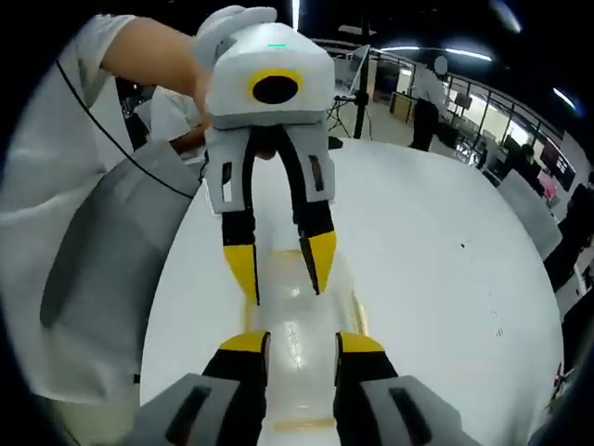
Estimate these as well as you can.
<question>Distance of the surface at (374, 282) from the lens? Measure in metres.</question>
<answer>0.267 metres</answer>
<question>does the surface at (282, 263) exceed 0.13 metres in distance from the camera
Yes or no?</question>
<answer>yes</answer>
<question>Which one is less deep in the scene, the surface at (179, 353) or the surface at (255, 204)?</question>
<answer>the surface at (179, 353)</answer>
<question>Is the surface at (412, 322) further back in the scene than the surface at (360, 201)? Yes or no?</question>
<answer>no</answer>
